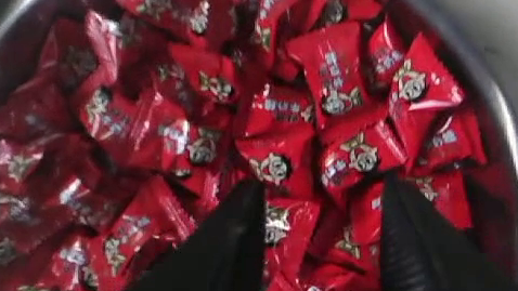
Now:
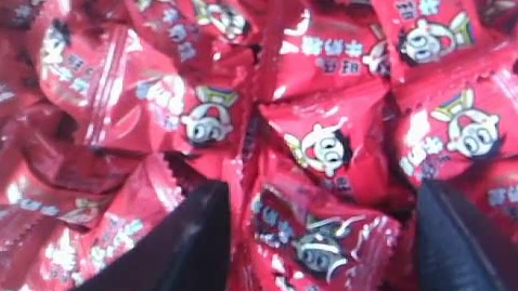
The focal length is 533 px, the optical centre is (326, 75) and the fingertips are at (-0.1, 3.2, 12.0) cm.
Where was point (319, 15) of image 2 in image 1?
[275, 87]
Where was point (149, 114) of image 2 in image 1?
[162, 145]
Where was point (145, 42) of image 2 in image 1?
[166, 100]
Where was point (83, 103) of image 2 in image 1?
[118, 138]
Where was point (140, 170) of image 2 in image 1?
[147, 185]
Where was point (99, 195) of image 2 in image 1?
[119, 201]
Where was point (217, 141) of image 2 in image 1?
[207, 162]
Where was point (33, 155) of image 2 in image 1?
[80, 171]
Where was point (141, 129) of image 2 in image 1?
[156, 155]
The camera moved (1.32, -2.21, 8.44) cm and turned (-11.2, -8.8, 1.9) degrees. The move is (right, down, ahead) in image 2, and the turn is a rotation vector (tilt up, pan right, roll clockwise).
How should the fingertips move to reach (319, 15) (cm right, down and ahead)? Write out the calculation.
Match in image 1: (275, 87)
Lens distortion: small
With the camera's turn undone = (275, 87) rotated by (11.2, 8.8, -1.9) degrees = (356, -18)
Disparity in x = 356 − 319 = 37 px
Pixels from centre = 356 − 326 = 30 px
Depth = (focal length × move right − pixels from centre × move ahead) ÷ disparity = (533 × 1.32 − 30 × 8.44) ÷ 37 = (703.56 − 253.2) ÷ 37 = 450.36 ÷ 37 = 12.2 cm
Right of the camera = (x − centre x) × depth ÷ focal length = (319 − 326) × 12.2 ÷ 533 = -0.2 cm
Down from the camera = (y − centre y) × depth ÷ focal length = (15 − 75) × 12.2 ÷ 533 = -1.4 cm
From the fingertips = (right, down, depth) − fingertips = (-0.2, -1.4, 12.2) − (-0.1, 3.2, 12.0) = (-0.1, -4.6, 0.2) cm
Is that point where the fingertips would close? no
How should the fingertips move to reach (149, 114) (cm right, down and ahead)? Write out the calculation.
Match in image 1: (162, 145)
Lens distortion: small
With the camera's turn undone = (162, 145) rotated by (11.2, 8.8, -1.9) degrees = (250, 43)
Disparity in x = 250 − 149 = 101 px
Pixels from centre = 250 − 326 = -76 px
Depth = (focal length × move right − pixels from centre × move ahead) ÷ disparity = (533 × 1.32 − (-76) × 8.44) ÷ 101 = (703.56 − (-641.44)) ÷ 101 = 1345 ÷ 101 = 13.3 cm
Right of the camera = (x − centre x) × depth ÷ focal length = (149 − 326) × 13.3 ÷ 533 = -4.4 cm
Down from the camera = (y − centre y) × depth ÷ focal length = (114 − 75) × 13.3 ÷ 533 = 1.0 cm
From the fingertips = (right, down, depth) − fingertips = (-4.4, 1.0, 13.3) − (-0.1, 3.2, 12.0) = (-4.3, -2.2, 1.3) cm
Is that point where the fingertips would close? no
